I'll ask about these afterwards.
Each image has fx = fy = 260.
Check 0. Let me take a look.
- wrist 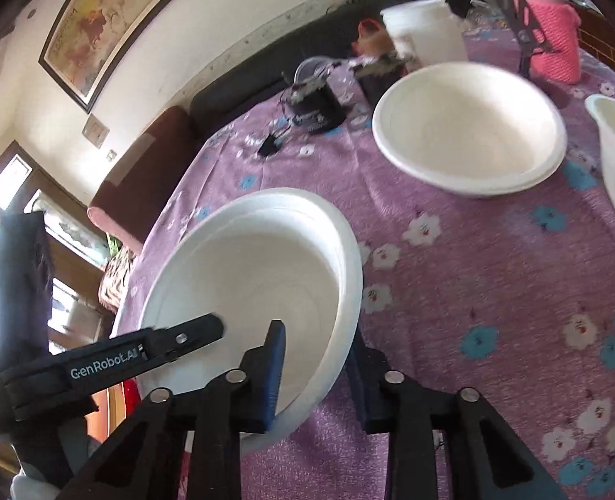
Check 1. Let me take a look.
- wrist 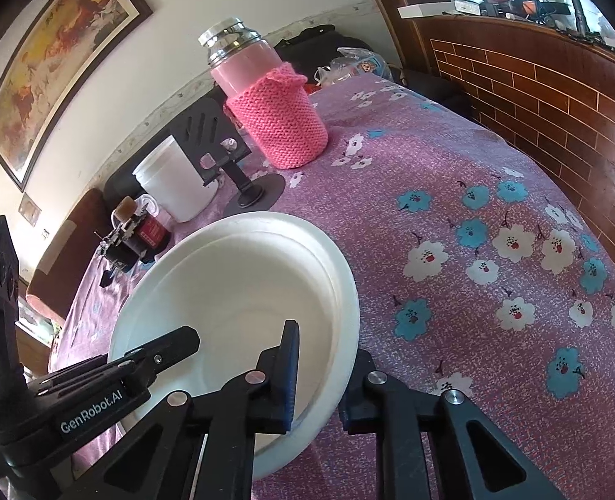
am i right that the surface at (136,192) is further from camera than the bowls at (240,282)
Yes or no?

yes

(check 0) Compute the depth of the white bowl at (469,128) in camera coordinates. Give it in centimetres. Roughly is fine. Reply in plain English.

Roughly 16 centimetres.

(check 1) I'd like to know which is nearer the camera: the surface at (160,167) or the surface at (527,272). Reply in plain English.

I'd say the surface at (527,272).

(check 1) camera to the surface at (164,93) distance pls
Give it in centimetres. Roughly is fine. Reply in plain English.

I'd estimate 117 centimetres.

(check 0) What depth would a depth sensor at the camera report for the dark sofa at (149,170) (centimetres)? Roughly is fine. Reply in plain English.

Looks like 121 centimetres.

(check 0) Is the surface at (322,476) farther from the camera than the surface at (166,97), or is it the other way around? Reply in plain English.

The surface at (166,97) is the more distant one.

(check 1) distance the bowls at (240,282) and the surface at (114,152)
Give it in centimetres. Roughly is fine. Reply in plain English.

About 190 centimetres apart.

